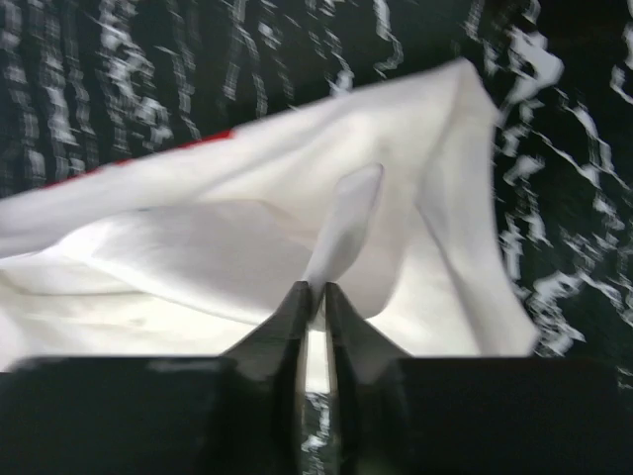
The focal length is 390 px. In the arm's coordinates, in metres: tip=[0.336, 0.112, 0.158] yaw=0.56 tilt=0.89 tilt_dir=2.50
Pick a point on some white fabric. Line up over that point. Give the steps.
White fabric: pixel (247, 197)
Spot straight below the gripper: (315, 292)
Gap right in the picture: about -0.125 m
Gap up in the picture: about 0.047 m
Picture right, in the arm's axes = (cos(yaw), sin(yaw)) = (cos(0.56), sin(0.56)) = (0.847, 0.531)
Picture up, in the arm's axes = (-sin(yaw), cos(yaw)) = (-0.531, 0.847)
Move = gap right * picture right + gap up * picture up = -0.125 * (0.847, 0.531) + 0.047 * (-0.531, 0.847) = (-0.131, -0.027) m
Goal = tip + move = (0.336, 0.112) + (-0.131, -0.027) = (0.205, 0.085) m
Length of the move = sqrt((-0.131)^2 + (-0.027)^2) = 0.134 m
Already lined up (within 0.02 m)? 0.134 >= 0.02, so no
